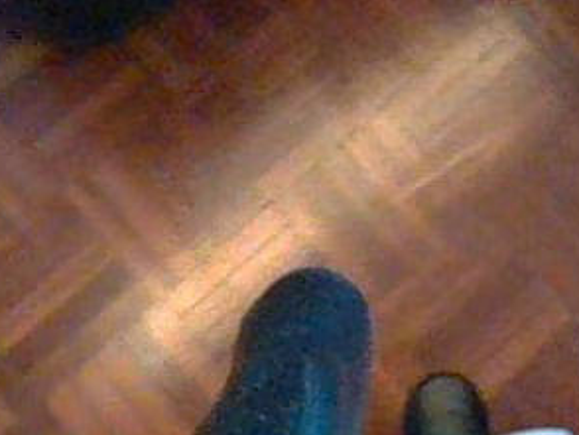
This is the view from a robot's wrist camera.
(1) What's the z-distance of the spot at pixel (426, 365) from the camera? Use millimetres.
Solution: Approximately 650 millimetres.
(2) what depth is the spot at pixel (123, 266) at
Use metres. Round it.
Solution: Approximately 0.70 metres.
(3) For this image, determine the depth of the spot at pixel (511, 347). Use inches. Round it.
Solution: Approximately 25 inches.
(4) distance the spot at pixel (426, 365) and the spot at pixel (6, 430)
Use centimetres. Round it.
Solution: Approximately 35 centimetres.
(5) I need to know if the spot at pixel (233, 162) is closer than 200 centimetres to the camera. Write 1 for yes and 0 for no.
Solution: 1
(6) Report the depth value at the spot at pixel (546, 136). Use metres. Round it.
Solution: Approximately 0.68 metres.
